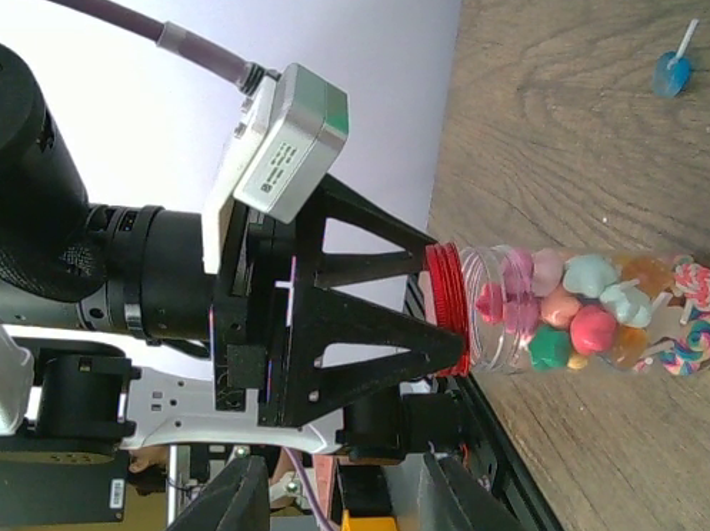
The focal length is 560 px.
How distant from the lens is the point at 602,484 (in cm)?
35.8

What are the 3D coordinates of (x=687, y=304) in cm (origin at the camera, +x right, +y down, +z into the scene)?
(15.5, 1.8, 26.3)

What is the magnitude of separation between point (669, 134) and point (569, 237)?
11.0 centimetres

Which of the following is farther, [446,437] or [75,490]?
[75,490]

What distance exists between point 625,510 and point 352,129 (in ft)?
1.850

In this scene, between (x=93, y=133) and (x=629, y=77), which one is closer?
(x=629, y=77)

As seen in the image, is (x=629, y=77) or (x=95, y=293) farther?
(x=629, y=77)

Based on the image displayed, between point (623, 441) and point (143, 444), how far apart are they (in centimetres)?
35.2

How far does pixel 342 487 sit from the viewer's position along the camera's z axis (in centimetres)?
91.1

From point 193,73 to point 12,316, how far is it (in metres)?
0.545

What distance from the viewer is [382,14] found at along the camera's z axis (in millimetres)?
708

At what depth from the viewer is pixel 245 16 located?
687 millimetres

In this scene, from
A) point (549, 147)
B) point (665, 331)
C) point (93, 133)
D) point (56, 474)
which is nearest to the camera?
point (665, 331)

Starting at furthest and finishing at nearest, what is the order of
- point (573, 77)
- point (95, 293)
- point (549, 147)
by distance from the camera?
1. point (549, 147)
2. point (573, 77)
3. point (95, 293)

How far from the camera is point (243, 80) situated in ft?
0.668

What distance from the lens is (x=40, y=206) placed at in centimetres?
17.7

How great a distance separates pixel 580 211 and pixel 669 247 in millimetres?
93

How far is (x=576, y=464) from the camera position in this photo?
0.389 meters

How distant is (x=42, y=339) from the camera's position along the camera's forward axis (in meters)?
0.441

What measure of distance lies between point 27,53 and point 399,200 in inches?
19.95

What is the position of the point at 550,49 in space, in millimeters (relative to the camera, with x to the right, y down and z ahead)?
(155, -171, 452)

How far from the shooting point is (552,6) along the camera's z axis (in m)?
0.453

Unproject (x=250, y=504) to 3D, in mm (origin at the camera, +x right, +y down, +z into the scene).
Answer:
(-15, 35, 80)
